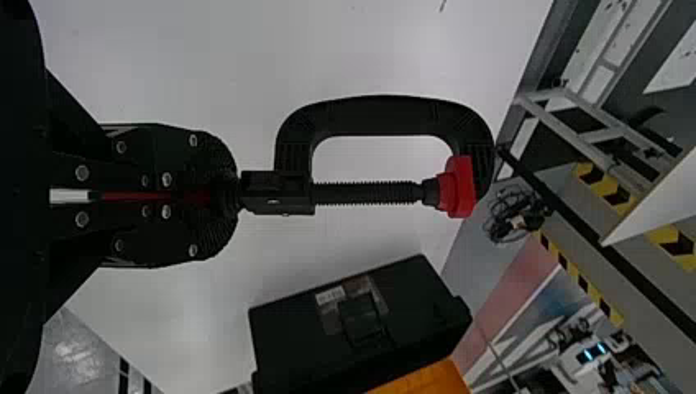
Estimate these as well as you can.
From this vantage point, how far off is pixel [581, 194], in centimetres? 232.6 centimetres
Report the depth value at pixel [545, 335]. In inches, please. 249.9 inches
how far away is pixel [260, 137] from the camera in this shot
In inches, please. 14.4 inches
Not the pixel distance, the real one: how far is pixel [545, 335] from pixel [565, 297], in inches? 75.3 inches
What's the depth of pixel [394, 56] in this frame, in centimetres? 35.9 centimetres
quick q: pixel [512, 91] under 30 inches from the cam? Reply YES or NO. YES
